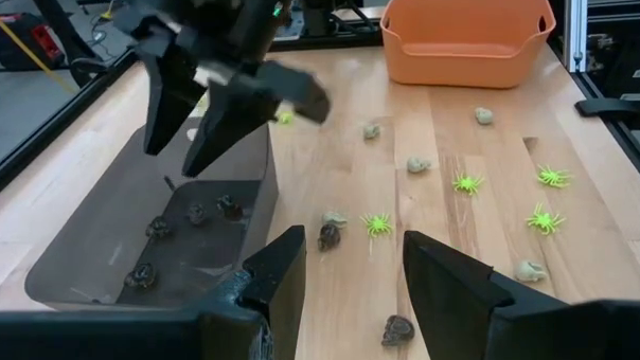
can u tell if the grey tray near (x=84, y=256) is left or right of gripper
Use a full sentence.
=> Relative to the end effector, the grey tray near (x=84, y=256) falls on the left.
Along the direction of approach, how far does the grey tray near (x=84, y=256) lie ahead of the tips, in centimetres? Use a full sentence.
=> Along where the gripper points, the separation between its tips and the grey tray near (x=84, y=256) is 14.1 centimetres.
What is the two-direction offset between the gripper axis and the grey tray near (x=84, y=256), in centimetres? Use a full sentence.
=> The sideways and vertical offset from the gripper's axis to the grey tray near (x=84, y=256) is 20.0 centimetres left and 9.1 centimetres down.
